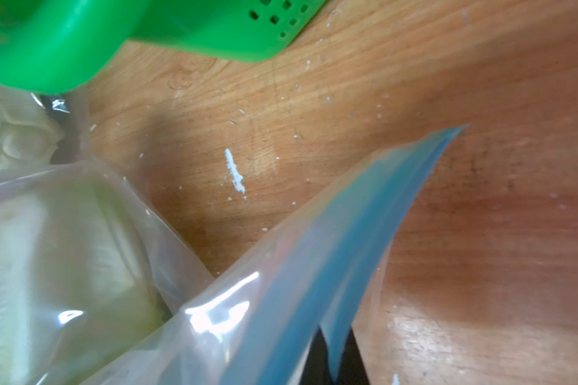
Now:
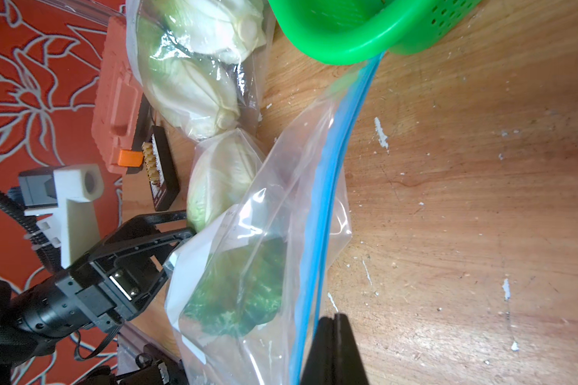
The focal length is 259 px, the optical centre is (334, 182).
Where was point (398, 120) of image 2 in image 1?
[254, 154]
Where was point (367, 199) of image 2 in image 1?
[225, 263]
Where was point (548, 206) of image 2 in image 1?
[437, 277]
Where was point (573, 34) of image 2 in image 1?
[449, 43]
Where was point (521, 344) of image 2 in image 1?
out of view
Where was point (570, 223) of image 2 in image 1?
[462, 300]
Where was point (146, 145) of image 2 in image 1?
out of view
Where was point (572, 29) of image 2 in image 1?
[448, 36]
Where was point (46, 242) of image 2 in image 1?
out of view
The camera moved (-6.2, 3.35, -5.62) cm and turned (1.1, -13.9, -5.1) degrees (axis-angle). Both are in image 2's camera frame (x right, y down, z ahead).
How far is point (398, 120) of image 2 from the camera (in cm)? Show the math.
Same point in image 1: (254, 154)
Lens distortion: small
Corrected for the turn = (254, 154) rotated by (-1.1, 13.9, 5.1) degrees = (322, 156)
Disparity in x = 322 - 398 = -76 px
Pixels from centre = 322 - 334 = -12 px
Depth = (focal length * move right - pixels from centre * move ahead) / disparity = (259 * (-6.2) - (-12) * (-5.62)) / (-76) = (-1605.8 - 67.44) / (-76) = -1673.24 / (-76) = 22.0 cm
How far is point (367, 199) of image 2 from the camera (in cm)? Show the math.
Same point in image 1: (225, 263)
Lens distortion: small
Corrected for the turn = (225, 263) rotated by (-1.1, 13.9, 5.1) degrees = (287, 256)
Disparity in x = 287 - 367 = -80 px
Pixels from centre = 287 - 334 = -47 px
Depth = (focal length * move right - pixels from centre * move ahead) / disparity = (259 * (-6.2) - (-47) * (-5.62)) / (-80) = (-1605.8 - 264.14) / (-80) = -1869.94 / (-80) = 23.4 cm
